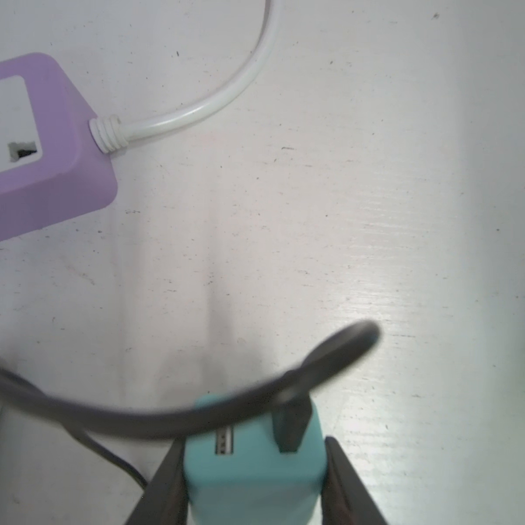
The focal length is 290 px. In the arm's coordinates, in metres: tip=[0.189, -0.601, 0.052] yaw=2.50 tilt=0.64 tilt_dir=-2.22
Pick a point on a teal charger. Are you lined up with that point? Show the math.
Teal charger: at (253, 484)
Spot straight below the gripper: (235, 443)
Gap right in the picture: about 0.004 m
Gap up in the picture: about -0.003 m
Picture right, in the arm's axes = (cos(yaw), sin(yaw)) = (cos(2.50), sin(2.50)) = (-0.801, 0.598)
Picture up, in the arm's axes = (-sin(yaw), cos(yaw)) = (-0.598, -0.801)
Move = gap right * picture right + gap up * picture up = 0.004 * (-0.801, 0.598) + (-0.003) * (-0.598, -0.801) = (-0.001, 0.005) m
Target = tip + move = (0.189, -0.601) + (-0.001, 0.005) = (0.188, -0.596) m
Distance to move = sqrt((-0.001)^2 + 0.005^2) = 0.005 m
Lined up (within 0.02 m)? 0.005 < 0.02, so yes
